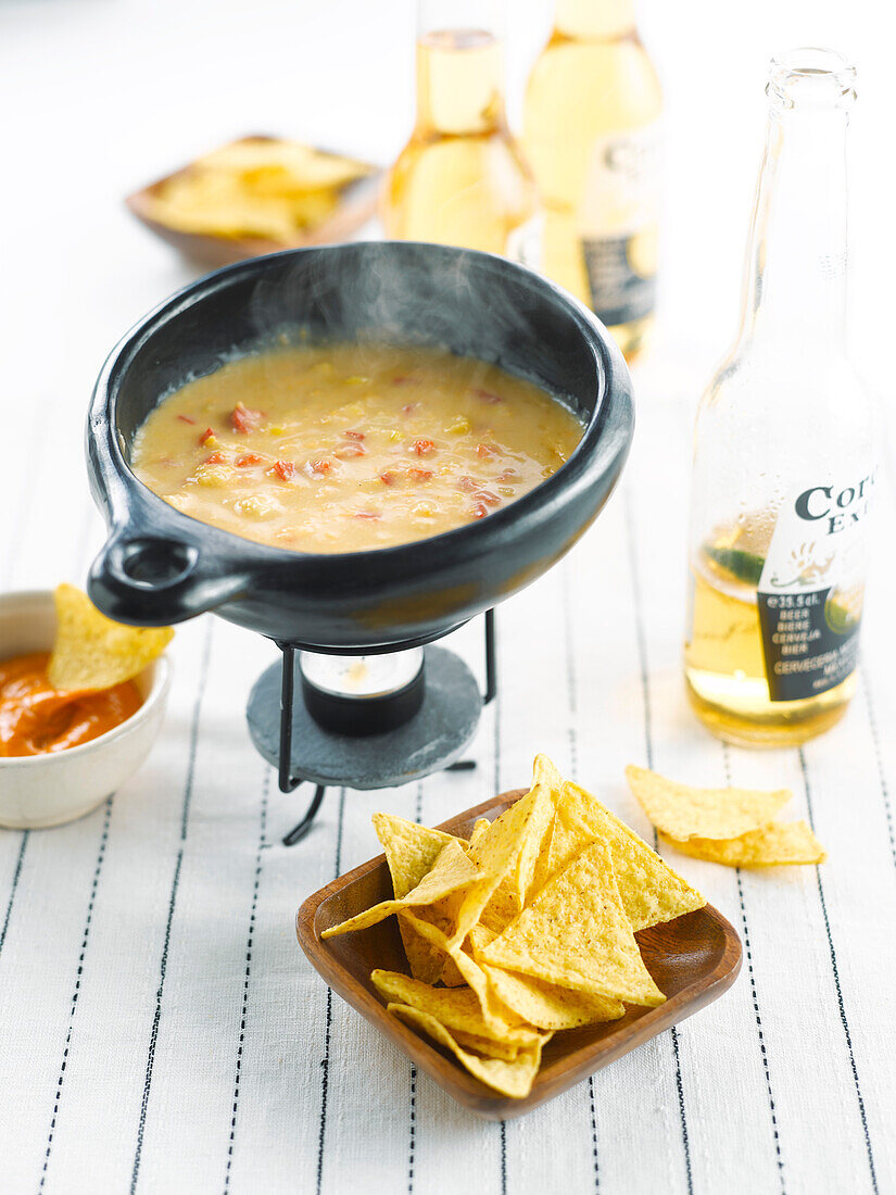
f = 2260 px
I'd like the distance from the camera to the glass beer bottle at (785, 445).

29.9 inches.

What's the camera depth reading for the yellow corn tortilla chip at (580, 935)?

26.4 inches.

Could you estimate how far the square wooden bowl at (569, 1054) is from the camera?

25.8 inches.

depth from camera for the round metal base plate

29.7 inches.

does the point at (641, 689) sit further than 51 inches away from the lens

Nope.

